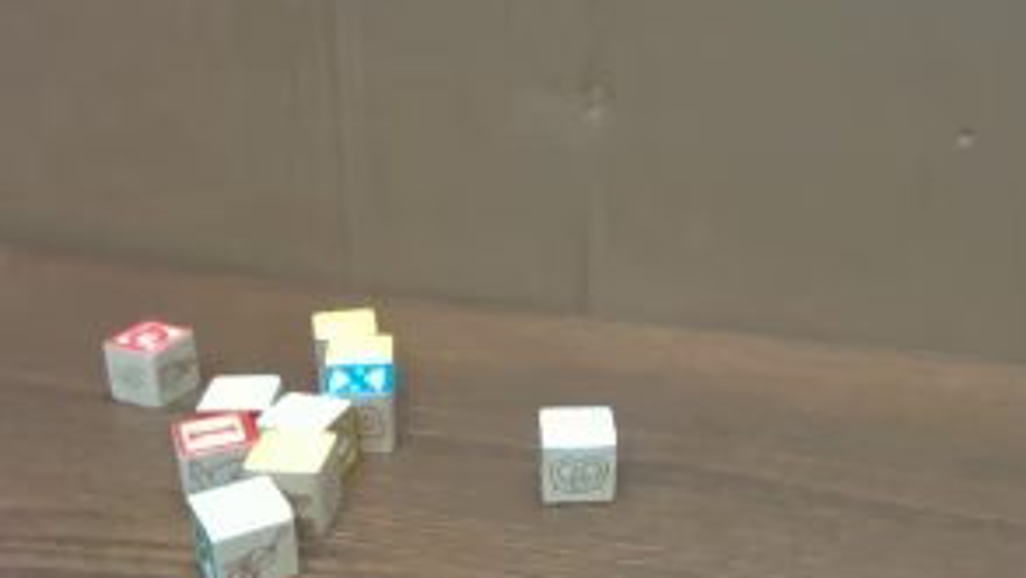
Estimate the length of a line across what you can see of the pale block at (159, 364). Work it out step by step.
Real size ~ 4.1 cm
Opposite edges: (106, 364), (197, 364)
Size in the image = 197 - 106 = 91 px
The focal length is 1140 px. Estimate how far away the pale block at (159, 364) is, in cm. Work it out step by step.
Depth = focal length * real size / size in the image = 1140 * 4.1 / 91 = 51.4 cm
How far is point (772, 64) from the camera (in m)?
0.569
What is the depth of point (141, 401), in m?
0.541
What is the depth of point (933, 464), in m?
0.507
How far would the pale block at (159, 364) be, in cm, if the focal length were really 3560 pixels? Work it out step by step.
Depth = focal length * real size / size in the image = 3560 * 4.1 / 91 = 160.4 cm
